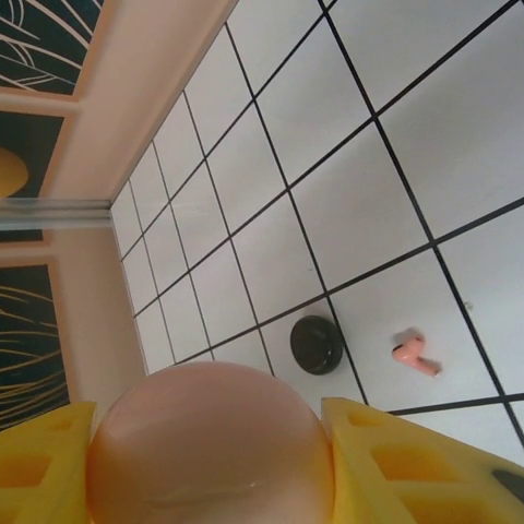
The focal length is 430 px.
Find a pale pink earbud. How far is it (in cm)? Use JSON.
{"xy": [408, 354], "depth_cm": 28.8}
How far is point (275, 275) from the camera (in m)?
0.41
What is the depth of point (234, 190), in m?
0.46
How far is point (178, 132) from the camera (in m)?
0.54
